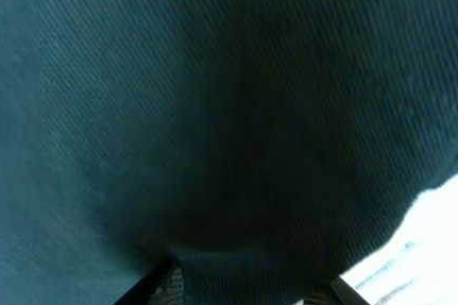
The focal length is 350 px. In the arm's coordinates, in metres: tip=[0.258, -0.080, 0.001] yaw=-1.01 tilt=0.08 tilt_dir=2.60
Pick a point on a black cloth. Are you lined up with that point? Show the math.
Black cloth: pixel (170, 101)
Where the gripper would land: (240, 279)
Gap right in the image ≈ -0.017 m
Gap up in the image ≈ 0.048 m
Image right, in the arm's axes = (cos(yaw), sin(yaw)) = (cos(-1.01), sin(-1.01)) = (0.532, -0.847)
Image up, in the arm's axes = (-sin(yaw), cos(yaw)) = (0.847, 0.532)
Move = gap right * image right + gap up * image up = -0.017 * (0.532, -0.847) + 0.048 * (0.847, 0.532) = (0.032, 0.040) m
New position = tip + move = (0.258, -0.080) + (0.032, 0.040) = (0.290, -0.040) m
Length of the move = sqrt(0.032^2 + 0.040^2) = 0.051 m
Lined up (within 0.02 m)? 0.051 >= 0.02, so no
